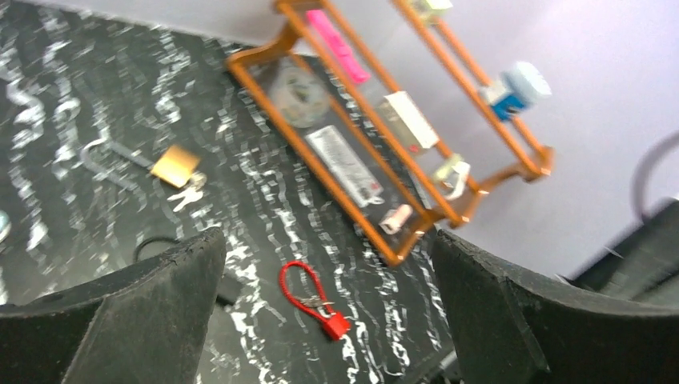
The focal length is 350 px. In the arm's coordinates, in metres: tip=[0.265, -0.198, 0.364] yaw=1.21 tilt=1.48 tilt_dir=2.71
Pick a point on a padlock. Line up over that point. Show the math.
Padlock: at (335, 324)
Going straight down, the gripper lands at: (150, 348)
Offset right in the picture ~ 0.244 m
Offset up in the picture ~ 0.055 m
Picture right, in the arm's axes = (cos(yaw), sin(yaw)) = (cos(1.21), sin(1.21)) = (0.353, 0.936)
Picture up, in the arm's axes = (-sin(yaw), cos(yaw)) = (-0.936, 0.353)
Move = offset right * picture right + offset up * picture up = 0.244 * (0.353, 0.936) + 0.055 * (-0.936, 0.353) = (0.035, 0.248) m
New position = tip + move = (0.265, -0.198) + (0.035, 0.248) = (0.300, 0.050) m
Distance to move = sqrt(0.035**2 + 0.248**2) = 0.250 m
Lined up before moving (within 0.02 m)? 0.250 >= 0.02, so no
